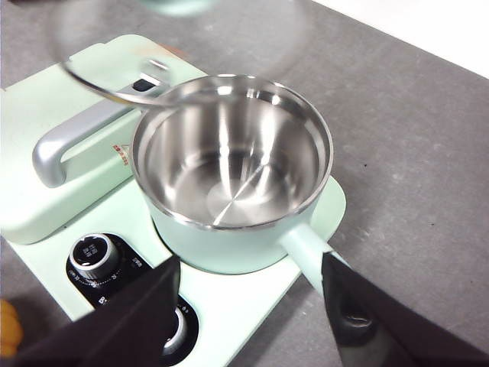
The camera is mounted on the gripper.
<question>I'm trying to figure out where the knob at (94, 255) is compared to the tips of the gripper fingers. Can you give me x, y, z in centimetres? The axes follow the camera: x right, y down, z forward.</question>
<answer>(-12.7, 2.9, 15.5)</answer>
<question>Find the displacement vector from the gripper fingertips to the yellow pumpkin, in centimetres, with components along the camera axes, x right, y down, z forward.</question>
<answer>(-19.9, 9.2, 16.1)</answer>
